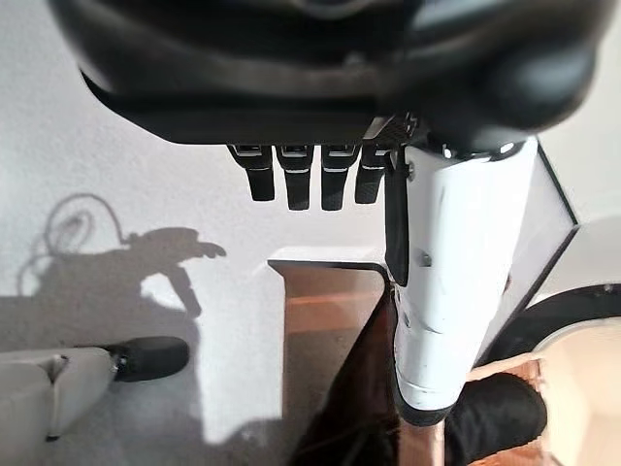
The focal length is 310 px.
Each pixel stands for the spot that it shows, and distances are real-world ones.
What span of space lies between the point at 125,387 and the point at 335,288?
1.432 feet

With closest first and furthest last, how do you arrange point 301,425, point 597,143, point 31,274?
1. point 31,274
2. point 301,425
3. point 597,143

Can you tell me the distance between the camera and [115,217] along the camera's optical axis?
528mm

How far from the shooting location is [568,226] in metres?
1.46

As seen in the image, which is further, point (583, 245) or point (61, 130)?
point (583, 245)

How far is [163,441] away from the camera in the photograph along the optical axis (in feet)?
1.68

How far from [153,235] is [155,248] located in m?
0.02

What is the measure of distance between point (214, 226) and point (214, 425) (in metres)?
0.36

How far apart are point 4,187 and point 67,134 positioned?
12.1 centimetres

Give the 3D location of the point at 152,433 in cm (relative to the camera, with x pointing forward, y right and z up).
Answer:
(50.4, -26.7, -32.8)

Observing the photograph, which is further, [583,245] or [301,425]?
[583,245]

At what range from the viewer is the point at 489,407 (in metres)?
0.38

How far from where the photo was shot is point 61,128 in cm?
51.1

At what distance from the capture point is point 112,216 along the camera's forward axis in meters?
0.53

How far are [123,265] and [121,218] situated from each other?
0.08 metres

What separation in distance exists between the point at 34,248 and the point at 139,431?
0.32 metres

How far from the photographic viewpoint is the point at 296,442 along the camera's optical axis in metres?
0.63

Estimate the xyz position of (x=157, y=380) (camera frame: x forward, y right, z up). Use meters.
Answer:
(0.520, -0.267, -0.250)

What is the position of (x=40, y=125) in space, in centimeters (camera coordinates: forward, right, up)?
(49.6, -44.2, 16.5)

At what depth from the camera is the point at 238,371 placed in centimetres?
59.1

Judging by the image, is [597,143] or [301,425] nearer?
[301,425]

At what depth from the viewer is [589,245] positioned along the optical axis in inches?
50.30

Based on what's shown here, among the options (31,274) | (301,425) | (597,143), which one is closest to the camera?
(31,274)
